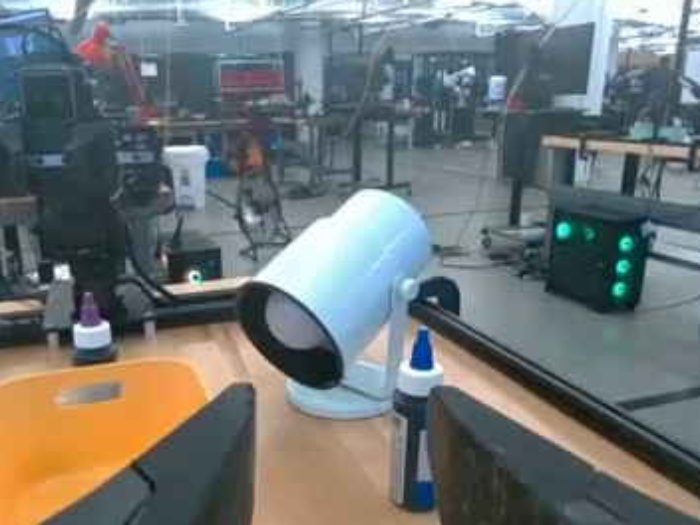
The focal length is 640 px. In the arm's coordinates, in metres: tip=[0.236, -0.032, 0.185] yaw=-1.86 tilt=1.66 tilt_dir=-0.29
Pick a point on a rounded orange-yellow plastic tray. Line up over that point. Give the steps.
Rounded orange-yellow plastic tray: pixel (74, 422)
Going straight down, the gripper lands: below the picture
Offset right in the picture ≈ -0.161 m
Offset up in the picture ≈ 0.299 m
Picture right, in the arm's axes = (cos(yaw), sin(yaw)) = (cos(-1.86), sin(-1.86)) = (-0.285, -0.958)
Picture up, in the arm's axes = (-sin(yaw), cos(yaw)) = (0.958, -0.285)
Move = offset right × picture right + offset up × picture up = -0.161 × (-0.285, -0.958) + 0.299 × (0.958, -0.285) = (0.332, 0.069) m
Goal = tip + move = (0.236, -0.032) + (0.332, 0.069) = (0.568, 0.037) m
Distance to move = √(0.332² + 0.069²) = 0.339 m
Lined up already (within 0.02 m)? 0.339 ≥ 0.02, so no
